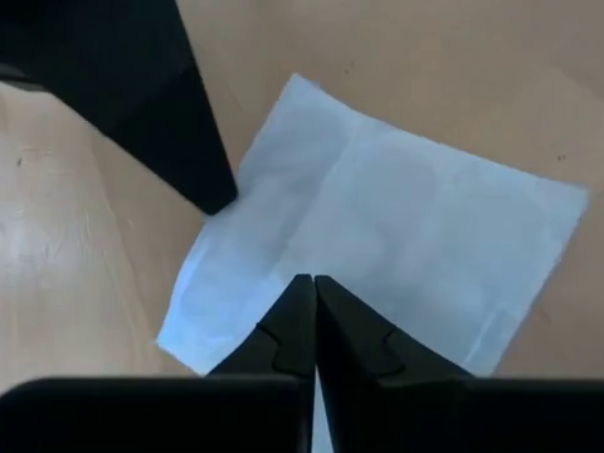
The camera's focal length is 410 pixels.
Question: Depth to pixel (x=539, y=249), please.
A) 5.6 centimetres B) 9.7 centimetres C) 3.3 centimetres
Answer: B)

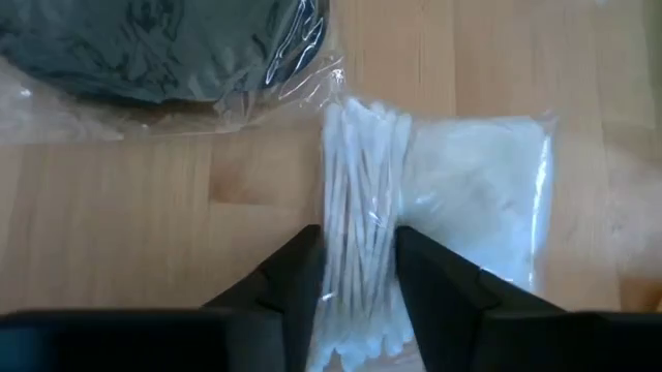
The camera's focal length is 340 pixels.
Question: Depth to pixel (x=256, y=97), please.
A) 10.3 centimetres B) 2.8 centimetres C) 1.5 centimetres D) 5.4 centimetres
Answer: A)

